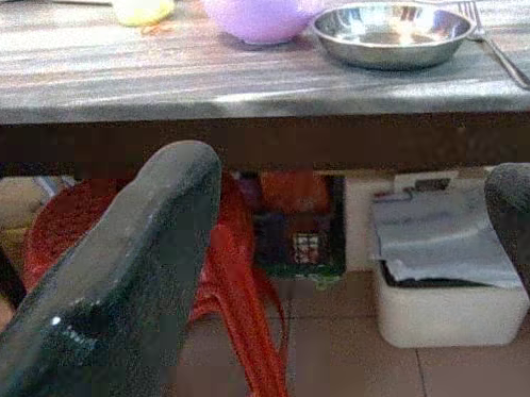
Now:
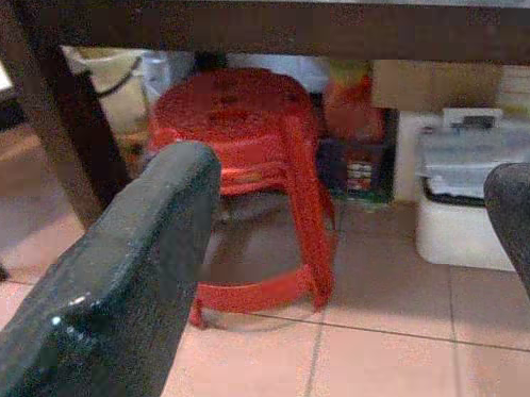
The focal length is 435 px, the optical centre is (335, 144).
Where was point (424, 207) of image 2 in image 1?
[384, 292]
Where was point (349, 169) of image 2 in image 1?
[294, 243]
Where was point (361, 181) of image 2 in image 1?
[308, 254]
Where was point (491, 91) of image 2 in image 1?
hidden
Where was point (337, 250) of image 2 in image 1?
[290, 346]
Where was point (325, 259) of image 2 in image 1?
[276, 375]
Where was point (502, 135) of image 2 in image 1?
[461, 196]
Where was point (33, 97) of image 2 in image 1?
out of view
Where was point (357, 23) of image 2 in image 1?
[292, 136]
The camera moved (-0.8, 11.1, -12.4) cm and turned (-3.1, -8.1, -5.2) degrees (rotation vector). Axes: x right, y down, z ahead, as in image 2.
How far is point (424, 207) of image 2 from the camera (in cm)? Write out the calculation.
Match in image 1: (384, 292)
Lens distortion: small
Without the rotation = (384, 292) rotated by (3.1, 8.1, 5.2) degrees = (433, 276)
Shift in y = 276 - 207 = 69 px
Pixels from centre = 276 - 144 = 132 px
Depth = (focal length · move down - pixels from centre · move ahead) / shift = (435 · 11.1 - 132 · (-12.4)) / 69 = (4828.5 - (-1636.8)) / 69 = 6465.3 / 69 = 93.7 cm
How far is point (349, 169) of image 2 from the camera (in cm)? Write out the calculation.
Match in image 1: (294, 243)
Lens distortion: small
Without the rotation = (294, 243) rotated by (3.1, 8.1, 5.2) degrees = (348, 217)
Shift in y = 217 - 169 = 48 px
Pixels from centre = 217 - 144 = 73 px
Depth = (focal length · move down - pixels from centre · move ahead) / shift = (435 · 11.1 - 73 · (-12.4)) / 48 = (4828.5 - (-905.2)) / 48 = 5733.7 / 48 = 119.5 cm
